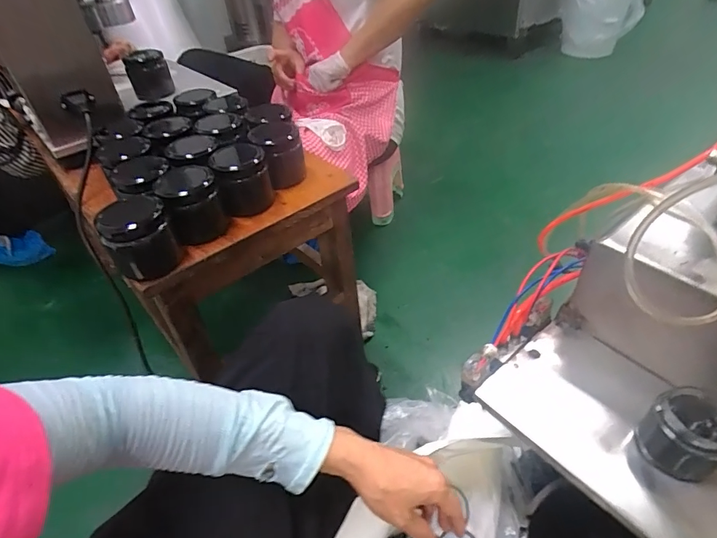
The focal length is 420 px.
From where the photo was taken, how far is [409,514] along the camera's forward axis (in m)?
0.36

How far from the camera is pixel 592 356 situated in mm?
520

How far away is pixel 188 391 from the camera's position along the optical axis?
341 millimetres

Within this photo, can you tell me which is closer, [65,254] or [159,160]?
[159,160]

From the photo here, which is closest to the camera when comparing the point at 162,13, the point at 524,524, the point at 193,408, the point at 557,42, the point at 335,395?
the point at 193,408

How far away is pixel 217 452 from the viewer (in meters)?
0.34

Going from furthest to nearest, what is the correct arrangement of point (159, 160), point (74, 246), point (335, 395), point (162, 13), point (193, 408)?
point (162, 13), point (74, 246), point (159, 160), point (335, 395), point (193, 408)

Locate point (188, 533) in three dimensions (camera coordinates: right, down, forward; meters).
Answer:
(-0.163, 0.255, 0.407)

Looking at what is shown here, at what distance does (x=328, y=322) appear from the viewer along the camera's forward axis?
42.1 cm

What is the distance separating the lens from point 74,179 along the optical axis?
0.60 metres

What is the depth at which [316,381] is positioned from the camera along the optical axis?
42.3 cm

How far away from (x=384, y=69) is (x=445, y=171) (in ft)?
1.64

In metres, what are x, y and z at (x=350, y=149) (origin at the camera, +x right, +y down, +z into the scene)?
(-0.017, -0.258, 0.911)

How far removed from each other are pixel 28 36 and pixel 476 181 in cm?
118.5

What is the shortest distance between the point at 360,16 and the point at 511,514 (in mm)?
998

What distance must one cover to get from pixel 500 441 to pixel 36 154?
1.03 metres

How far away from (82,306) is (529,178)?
1283mm

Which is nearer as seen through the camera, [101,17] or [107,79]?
[107,79]

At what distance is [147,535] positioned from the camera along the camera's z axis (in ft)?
1.30

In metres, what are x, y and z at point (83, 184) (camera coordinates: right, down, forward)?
(-0.384, -0.118, 0.591)

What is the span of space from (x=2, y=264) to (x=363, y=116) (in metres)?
1.00

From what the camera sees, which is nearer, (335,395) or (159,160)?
(335,395)

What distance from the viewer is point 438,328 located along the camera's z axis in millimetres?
968
